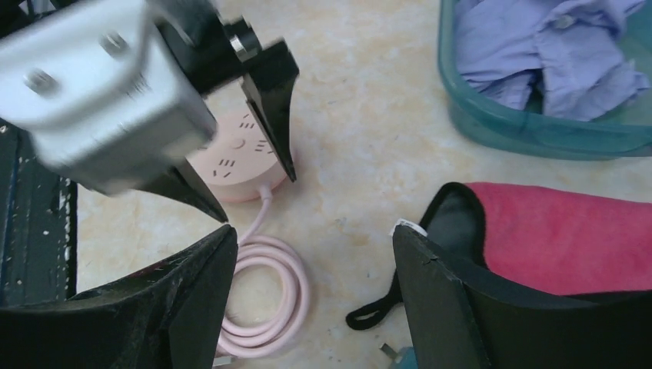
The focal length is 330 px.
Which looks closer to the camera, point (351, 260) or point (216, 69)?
point (216, 69)

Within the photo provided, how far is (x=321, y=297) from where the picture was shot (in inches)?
11.91

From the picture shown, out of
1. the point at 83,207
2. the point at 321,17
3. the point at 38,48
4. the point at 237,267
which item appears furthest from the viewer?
the point at 321,17

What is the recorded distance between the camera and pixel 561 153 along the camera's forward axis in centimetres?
32.3

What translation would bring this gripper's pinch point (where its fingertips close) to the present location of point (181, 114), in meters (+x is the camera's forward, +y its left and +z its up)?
(-0.057, 0.037, 0.041)

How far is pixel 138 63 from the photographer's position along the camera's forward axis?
3.32 inches

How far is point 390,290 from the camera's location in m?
0.293

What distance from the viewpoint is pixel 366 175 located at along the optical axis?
35.6cm

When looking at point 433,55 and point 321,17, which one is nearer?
point 433,55

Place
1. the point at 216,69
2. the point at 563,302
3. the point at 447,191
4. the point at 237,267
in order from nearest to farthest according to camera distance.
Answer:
the point at 563,302 → the point at 216,69 → the point at 237,267 → the point at 447,191

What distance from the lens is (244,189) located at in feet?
1.045

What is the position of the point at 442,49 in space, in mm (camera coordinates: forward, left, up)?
(318, -112, 132)

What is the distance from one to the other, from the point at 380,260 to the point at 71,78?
0.904 feet

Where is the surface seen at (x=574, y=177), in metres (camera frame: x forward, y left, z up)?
(0.338, -0.255, 0.010)

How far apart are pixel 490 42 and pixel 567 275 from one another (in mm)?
249

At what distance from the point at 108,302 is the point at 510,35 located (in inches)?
16.36

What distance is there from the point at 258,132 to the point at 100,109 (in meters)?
0.266

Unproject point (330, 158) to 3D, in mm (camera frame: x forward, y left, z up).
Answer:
(369, -5, 31)

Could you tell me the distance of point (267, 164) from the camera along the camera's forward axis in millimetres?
319

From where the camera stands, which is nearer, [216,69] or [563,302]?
[563,302]

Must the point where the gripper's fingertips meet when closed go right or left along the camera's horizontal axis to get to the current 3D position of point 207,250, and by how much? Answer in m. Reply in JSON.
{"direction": "left", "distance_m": 0.036}

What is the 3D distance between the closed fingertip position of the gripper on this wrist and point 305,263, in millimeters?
178

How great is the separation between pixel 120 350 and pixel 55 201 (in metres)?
0.404

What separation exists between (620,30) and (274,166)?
368 millimetres

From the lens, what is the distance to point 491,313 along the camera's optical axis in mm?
66

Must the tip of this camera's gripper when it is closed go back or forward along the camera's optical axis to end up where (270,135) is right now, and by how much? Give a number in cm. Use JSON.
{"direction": "forward", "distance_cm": 6.4}

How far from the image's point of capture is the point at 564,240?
0.964ft
